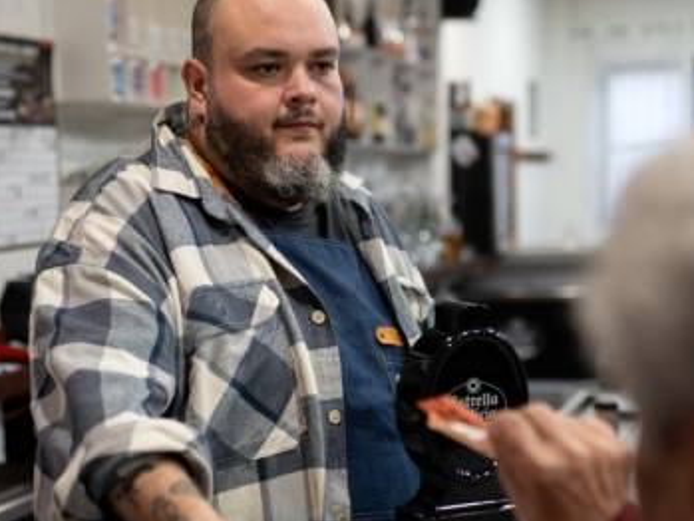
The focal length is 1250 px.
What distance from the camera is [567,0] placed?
1217cm

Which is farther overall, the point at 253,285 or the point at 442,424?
the point at 253,285

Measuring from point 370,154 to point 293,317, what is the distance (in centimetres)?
543

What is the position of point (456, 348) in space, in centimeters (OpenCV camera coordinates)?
(17, 14, 191)

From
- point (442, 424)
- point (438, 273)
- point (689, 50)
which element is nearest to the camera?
point (442, 424)

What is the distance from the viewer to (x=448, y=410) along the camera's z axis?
5.58ft

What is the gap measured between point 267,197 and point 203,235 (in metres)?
0.23

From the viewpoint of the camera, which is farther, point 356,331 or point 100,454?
point 356,331

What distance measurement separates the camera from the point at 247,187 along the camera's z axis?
2319 mm

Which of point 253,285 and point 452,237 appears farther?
point 452,237

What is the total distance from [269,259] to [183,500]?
677 millimetres

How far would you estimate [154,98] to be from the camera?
461 cm

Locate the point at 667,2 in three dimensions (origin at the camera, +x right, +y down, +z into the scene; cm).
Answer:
(296, -237, 1190)

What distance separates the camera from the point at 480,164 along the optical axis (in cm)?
846

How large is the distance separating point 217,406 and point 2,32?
2.62 metres

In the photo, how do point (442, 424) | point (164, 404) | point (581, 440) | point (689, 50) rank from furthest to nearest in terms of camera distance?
point (689, 50) > point (164, 404) > point (442, 424) > point (581, 440)

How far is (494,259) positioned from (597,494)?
23.3ft

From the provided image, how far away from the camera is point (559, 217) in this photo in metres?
12.6

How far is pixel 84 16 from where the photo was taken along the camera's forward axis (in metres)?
4.44

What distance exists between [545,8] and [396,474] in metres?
10.5

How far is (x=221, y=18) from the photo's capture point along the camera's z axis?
236 centimetres

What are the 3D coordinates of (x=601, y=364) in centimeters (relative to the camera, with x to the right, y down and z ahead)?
(18, 7, 89)

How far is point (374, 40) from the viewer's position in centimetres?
684
